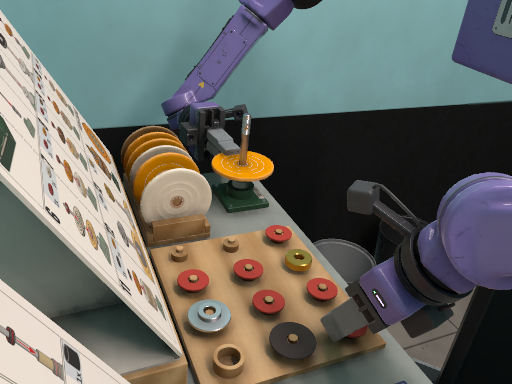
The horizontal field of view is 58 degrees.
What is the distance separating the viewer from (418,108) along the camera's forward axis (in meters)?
1.701

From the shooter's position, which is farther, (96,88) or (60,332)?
(96,88)

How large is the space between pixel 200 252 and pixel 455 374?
2.525ft

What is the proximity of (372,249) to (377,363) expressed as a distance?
1.543 metres

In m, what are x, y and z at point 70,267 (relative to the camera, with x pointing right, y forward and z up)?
(-0.164, 0.413, -0.067)

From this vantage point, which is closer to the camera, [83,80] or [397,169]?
[83,80]

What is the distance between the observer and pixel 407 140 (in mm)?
1759

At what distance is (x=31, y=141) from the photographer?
36.4 centimetres

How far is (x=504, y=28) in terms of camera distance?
64.7 cm

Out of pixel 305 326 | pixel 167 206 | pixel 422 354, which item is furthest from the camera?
pixel 422 354

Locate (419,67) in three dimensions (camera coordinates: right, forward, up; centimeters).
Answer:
(56.4, 160.9, 42.9)

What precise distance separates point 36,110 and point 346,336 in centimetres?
39.0

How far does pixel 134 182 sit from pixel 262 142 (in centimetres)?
88.2

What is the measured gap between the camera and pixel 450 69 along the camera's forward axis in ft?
5.480

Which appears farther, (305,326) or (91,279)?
(305,326)

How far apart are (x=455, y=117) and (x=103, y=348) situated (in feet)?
5.631

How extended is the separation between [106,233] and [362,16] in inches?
49.13

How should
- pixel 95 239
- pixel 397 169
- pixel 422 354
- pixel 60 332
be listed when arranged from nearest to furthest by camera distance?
1. pixel 60 332
2. pixel 95 239
3. pixel 422 354
4. pixel 397 169

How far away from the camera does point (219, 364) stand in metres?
0.453

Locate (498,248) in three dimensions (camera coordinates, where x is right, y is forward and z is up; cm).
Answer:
(17.2, 33.1, -4.0)

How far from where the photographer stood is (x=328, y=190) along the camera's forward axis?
1.723m

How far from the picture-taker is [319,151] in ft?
5.296

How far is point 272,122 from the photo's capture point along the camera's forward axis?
147.9 centimetres
